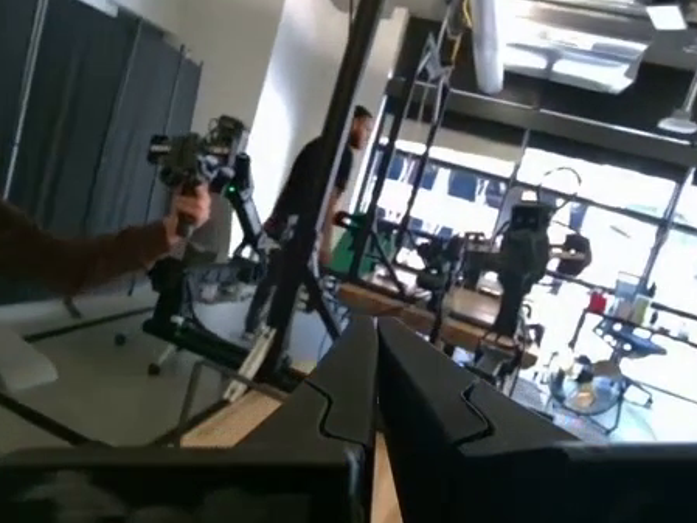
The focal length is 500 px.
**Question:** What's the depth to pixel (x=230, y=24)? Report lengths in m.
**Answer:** 3.80 meters, roughly.

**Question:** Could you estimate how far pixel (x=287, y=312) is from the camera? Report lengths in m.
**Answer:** I'd say 0.93 meters.

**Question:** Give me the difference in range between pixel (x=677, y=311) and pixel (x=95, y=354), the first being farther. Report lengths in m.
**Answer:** 1.55 meters behind.

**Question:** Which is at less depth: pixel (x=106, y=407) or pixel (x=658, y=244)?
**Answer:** Pixel (x=106, y=407).

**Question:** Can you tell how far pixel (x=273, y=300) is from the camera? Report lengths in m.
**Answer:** Around 0.93 meters.

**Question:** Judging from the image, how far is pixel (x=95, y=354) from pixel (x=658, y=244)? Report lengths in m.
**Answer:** Estimated: 4.37 meters.

